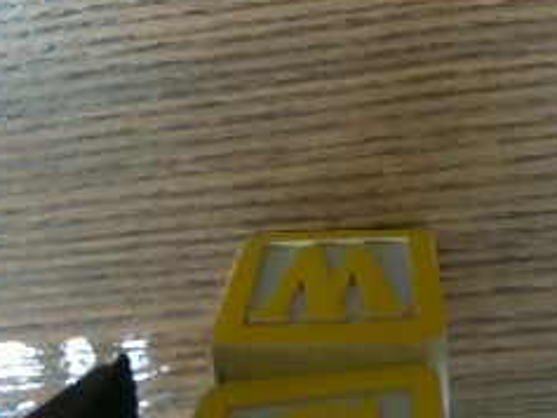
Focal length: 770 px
the top cube at pixel (332,306) width, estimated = 3 cm
